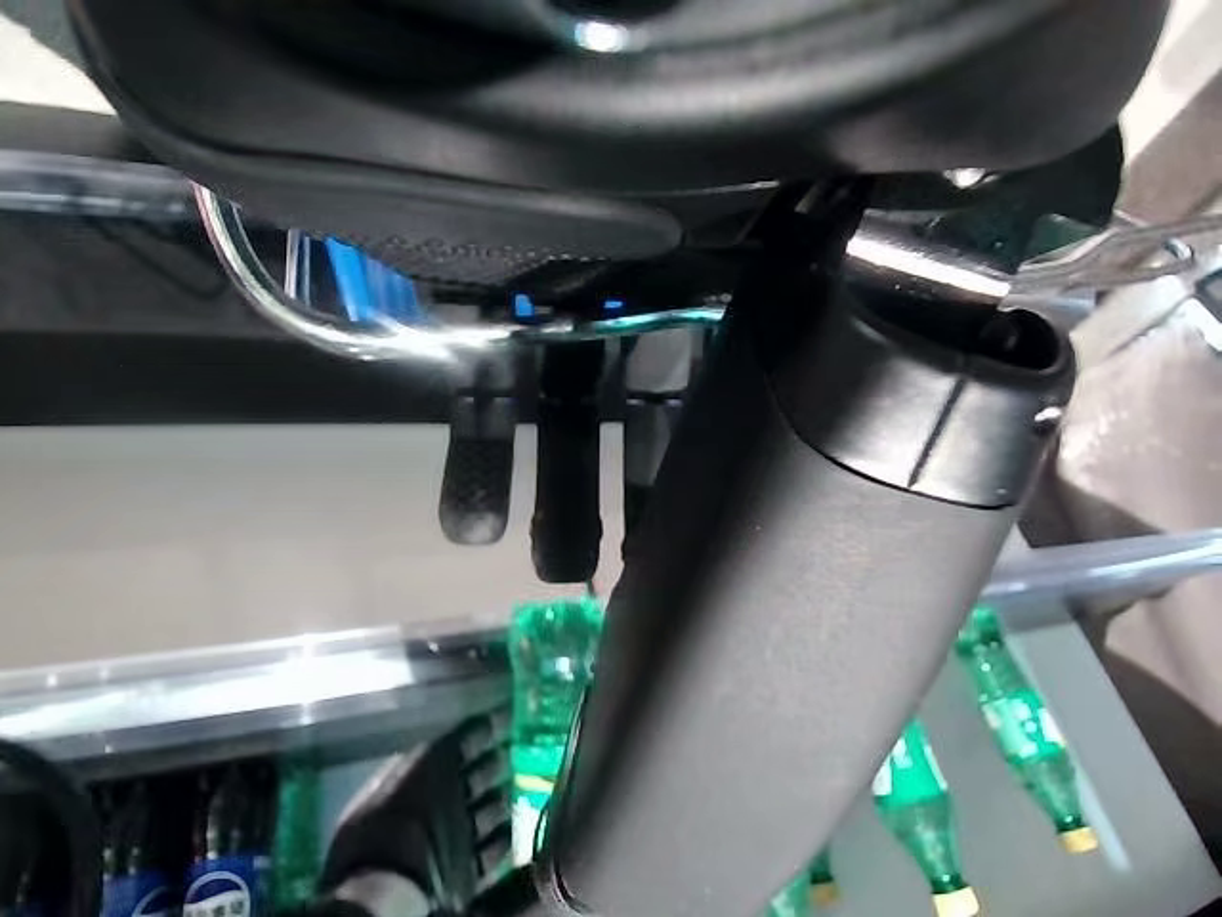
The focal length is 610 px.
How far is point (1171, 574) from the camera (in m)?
0.67
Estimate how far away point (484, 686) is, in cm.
45.8
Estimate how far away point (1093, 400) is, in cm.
104.2
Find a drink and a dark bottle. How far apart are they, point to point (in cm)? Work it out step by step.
Drink: at (1024, 730), depth ≈ 58.3 cm
Dark bottle: at (226, 870), depth ≈ 46.1 cm
Offset across the image ≈ 68.3 cm
Depth offset = 58.3 - 46.1 = 12.2 cm
Total distance = √(offset across the image² + depth offset²) = √(68.3² + 12.2²) = 69.4 cm
